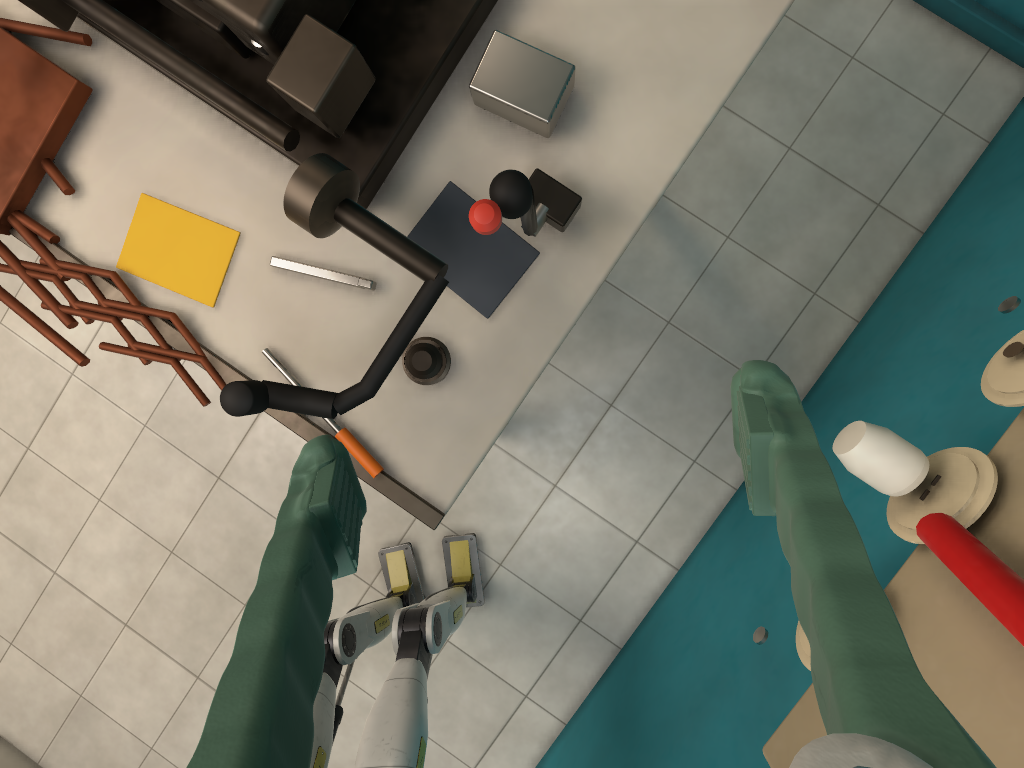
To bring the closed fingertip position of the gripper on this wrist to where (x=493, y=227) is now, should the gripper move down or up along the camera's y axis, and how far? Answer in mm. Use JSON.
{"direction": "up", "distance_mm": 172}

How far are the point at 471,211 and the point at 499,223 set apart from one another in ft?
0.097

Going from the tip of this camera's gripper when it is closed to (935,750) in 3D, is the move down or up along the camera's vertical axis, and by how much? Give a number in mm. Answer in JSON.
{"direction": "down", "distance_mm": 24}

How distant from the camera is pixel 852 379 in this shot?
1.351 metres

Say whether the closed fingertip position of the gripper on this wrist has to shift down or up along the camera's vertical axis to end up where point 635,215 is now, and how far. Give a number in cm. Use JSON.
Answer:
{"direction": "up", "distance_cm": 27.4}

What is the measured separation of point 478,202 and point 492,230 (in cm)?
3.0

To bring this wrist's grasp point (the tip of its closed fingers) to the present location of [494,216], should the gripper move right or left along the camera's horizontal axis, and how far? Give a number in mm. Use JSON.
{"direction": "left", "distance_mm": 25}

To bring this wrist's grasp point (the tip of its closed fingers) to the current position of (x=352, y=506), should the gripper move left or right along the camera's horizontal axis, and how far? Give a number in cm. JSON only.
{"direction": "left", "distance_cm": 6.0}

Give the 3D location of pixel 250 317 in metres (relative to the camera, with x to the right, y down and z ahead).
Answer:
(-0.422, -0.107, 0.842)

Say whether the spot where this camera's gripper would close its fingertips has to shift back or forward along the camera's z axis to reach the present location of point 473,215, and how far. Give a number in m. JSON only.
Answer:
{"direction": "forward", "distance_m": 0.330}

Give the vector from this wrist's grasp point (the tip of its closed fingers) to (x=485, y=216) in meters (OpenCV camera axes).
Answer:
(-0.034, -0.181, 0.328)

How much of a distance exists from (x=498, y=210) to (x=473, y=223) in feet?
0.090

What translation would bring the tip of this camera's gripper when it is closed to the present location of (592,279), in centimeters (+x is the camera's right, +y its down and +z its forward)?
(11.4, -17.9, 62.0)

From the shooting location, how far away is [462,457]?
82.3 centimetres

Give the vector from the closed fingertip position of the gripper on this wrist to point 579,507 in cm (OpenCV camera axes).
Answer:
(19.8, 35.8, 141.7)

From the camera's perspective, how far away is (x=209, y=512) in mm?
1690

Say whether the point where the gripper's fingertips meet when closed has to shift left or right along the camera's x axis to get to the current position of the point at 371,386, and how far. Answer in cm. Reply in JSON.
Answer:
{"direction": "left", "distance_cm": 19.3}

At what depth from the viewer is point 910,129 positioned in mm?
1477

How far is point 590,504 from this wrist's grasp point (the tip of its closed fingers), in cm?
147.5

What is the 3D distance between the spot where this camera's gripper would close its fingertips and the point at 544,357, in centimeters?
63.5
